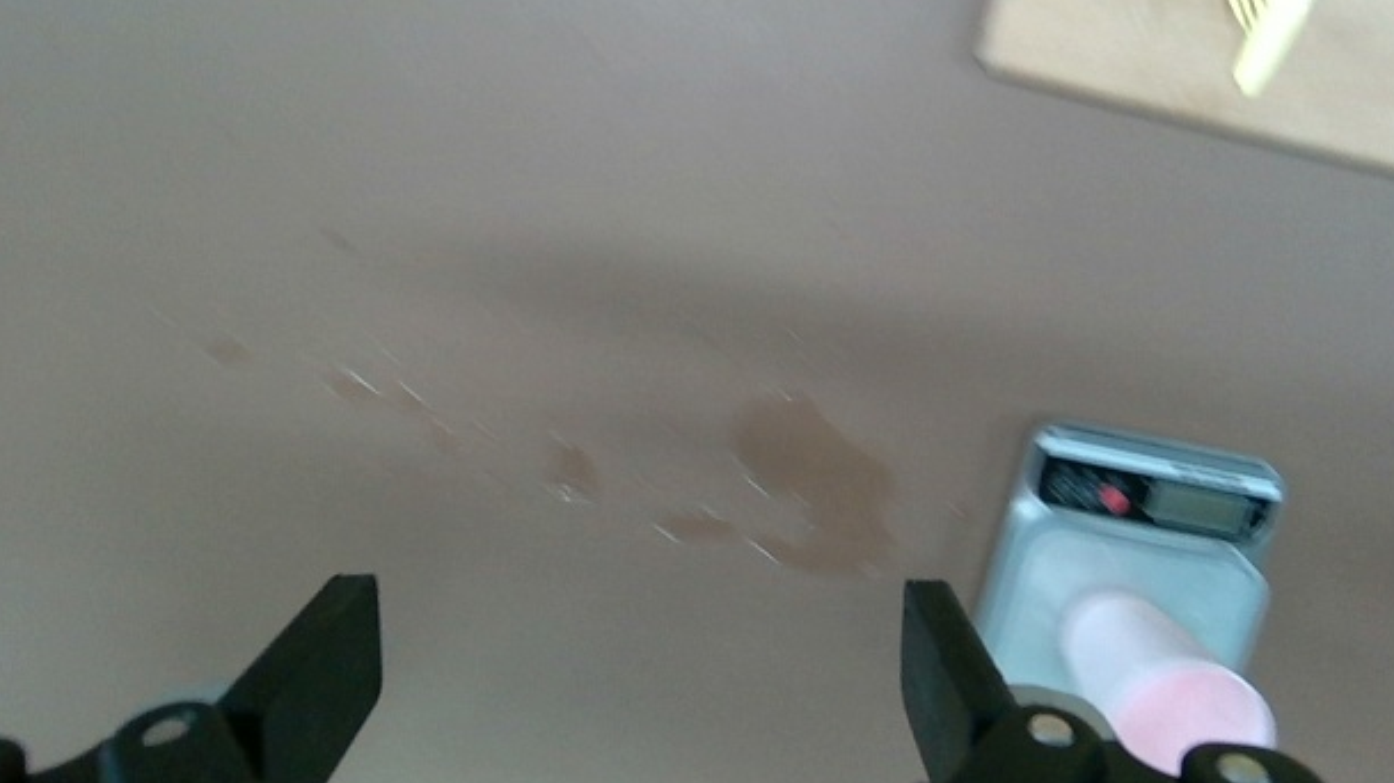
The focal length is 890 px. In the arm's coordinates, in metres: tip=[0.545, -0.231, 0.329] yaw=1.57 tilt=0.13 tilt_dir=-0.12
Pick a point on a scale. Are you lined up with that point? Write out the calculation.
Scale: at (1159, 518)
Spot straight below the gripper: (691, 246)
Gap right in the picture ~ 0.261 m
Gap up in the picture ~ -0.158 m
Picture right, in the arm's axes = (cos(yaw), sin(yaw)) = (cos(1.57), sin(1.57)) = (0.001, 1.000)
Picture up, in the arm's axes = (-sin(yaw), cos(yaw)) = (-1.000, 0.001)
Move = gap right * picture right + gap up * picture up = 0.261 * (0.001, 1.000) + (-0.158) * (-1.000, 0.001) = (0.158, 0.261) m
New position = tip + move = (0.545, -0.231) + (0.158, 0.261) = (0.703, 0.030) m
Length of the move = sqrt(0.158**2 + 0.261**2) = 0.305 m
Lined up (within 0.02 m)? 0.305 >= 0.02, so no
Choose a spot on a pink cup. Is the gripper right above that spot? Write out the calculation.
Pink cup: at (1168, 699)
Spot straight below the gripper: (691, 246)
Gap right in the picture ~ 0.218 m
Gap up in the picture ~ -0.191 m
Picture right, in the arm's axes = (cos(yaw), sin(yaw)) = (cos(1.57), sin(1.57)) = (0.001, 1.000)
Picture up, in the arm's axes = (-sin(yaw), cos(yaw)) = (-1.000, 0.001)
Move = gap right * picture right + gap up * picture up = 0.218 * (0.001, 1.000) + (-0.191) * (-1.000, 0.001) = (0.191, 0.218) m
New position = tip + move = (0.545, -0.231) + (0.191, 0.218) = (0.736, -0.013) m
Length of the move = sqrt(0.191**2 + 0.218**2) = 0.290 m
Lined up (within 0.02 m)? 0.290 >= 0.02, so no
